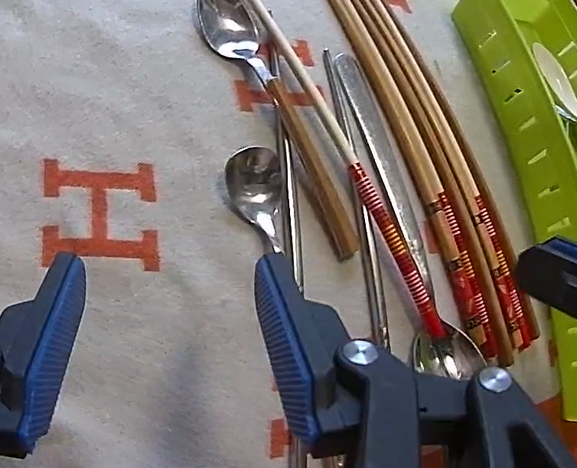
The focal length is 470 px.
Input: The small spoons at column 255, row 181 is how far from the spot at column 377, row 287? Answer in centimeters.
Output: roughly 7.3 cm
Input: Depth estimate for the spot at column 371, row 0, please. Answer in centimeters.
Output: roughly 25.7 cm
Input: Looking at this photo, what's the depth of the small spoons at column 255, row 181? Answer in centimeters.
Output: roughly 19.2 cm
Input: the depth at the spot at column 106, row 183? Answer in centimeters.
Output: roughly 17.6 cm
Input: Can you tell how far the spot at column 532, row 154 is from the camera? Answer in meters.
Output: roughly 0.253 m
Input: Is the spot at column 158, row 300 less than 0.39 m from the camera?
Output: yes
